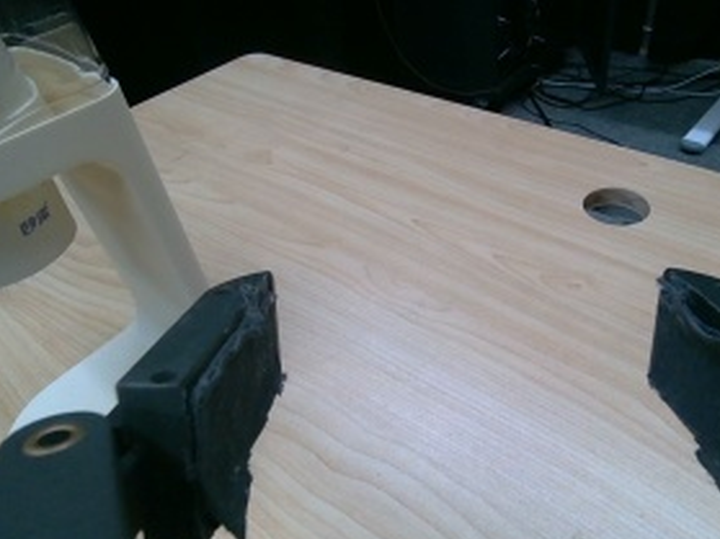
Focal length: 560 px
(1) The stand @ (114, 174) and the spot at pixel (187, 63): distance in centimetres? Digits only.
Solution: 138.4
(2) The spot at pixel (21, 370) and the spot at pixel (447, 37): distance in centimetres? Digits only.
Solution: 165.2
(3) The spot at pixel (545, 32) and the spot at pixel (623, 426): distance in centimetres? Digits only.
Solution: 200.3
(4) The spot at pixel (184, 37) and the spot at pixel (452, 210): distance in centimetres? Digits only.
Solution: 125.5
